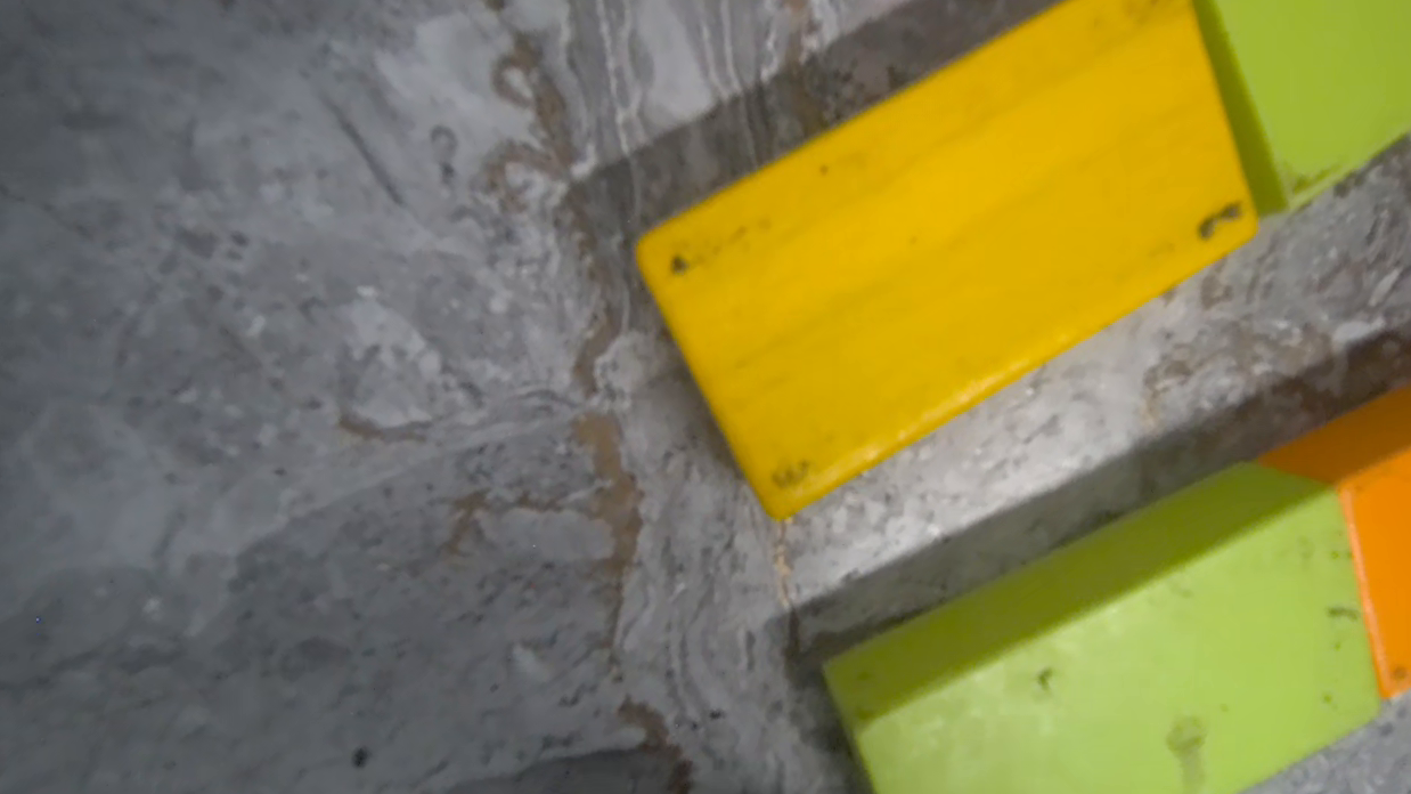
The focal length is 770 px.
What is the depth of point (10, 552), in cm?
7.6
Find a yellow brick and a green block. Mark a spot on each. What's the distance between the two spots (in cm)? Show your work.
Yellow brick: at (1034, 189), depth ≈ 7.4 cm
Green block: at (1148, 670), depth ≈ 8.4 cm
Difference in the image plane ≈ 4.9 cm
Depth difference = 8.4 − 7.4 = 1.0 cm
Straight-line distance = √(difference in the image plane² + depth difference²) = √(4.9² + 1.0²) = 5.0 cm
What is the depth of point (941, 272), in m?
0.074
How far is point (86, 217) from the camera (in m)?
0.072
